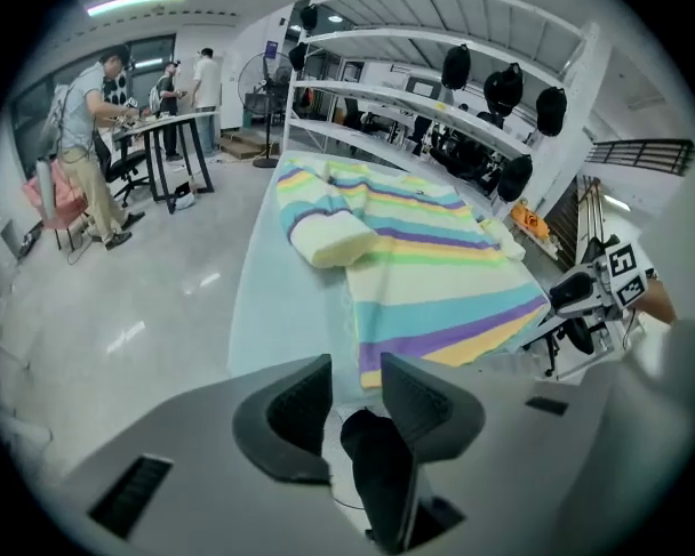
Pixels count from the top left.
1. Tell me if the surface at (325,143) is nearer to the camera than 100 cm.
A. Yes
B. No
B.
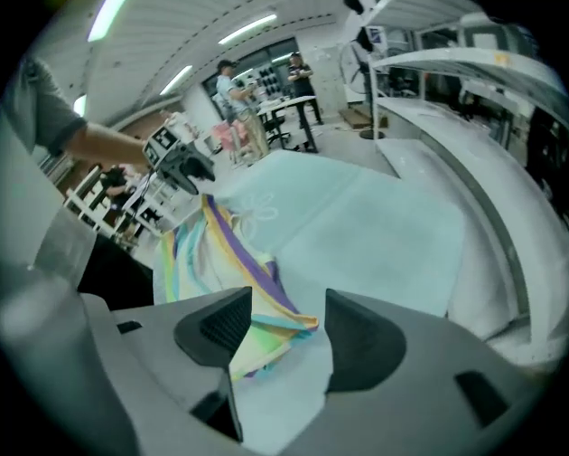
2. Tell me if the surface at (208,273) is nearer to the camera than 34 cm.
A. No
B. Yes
B.
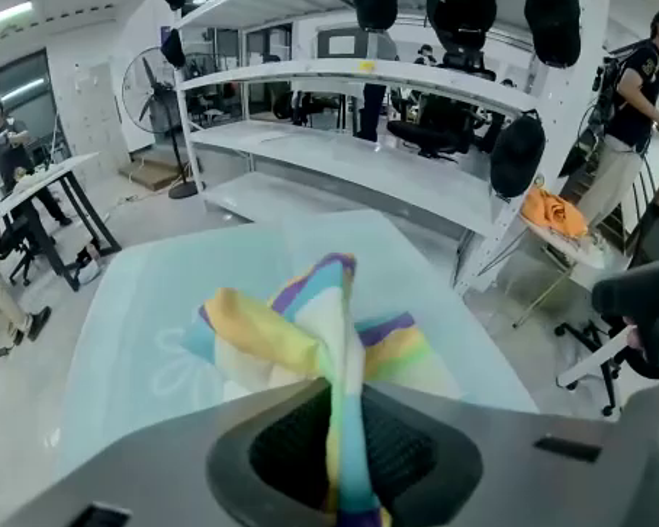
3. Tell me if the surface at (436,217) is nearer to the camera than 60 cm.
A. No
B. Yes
A.
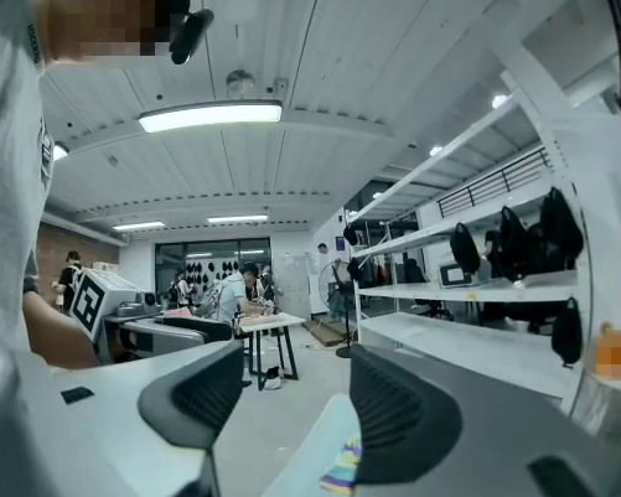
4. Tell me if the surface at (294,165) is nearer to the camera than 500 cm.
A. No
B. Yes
B.
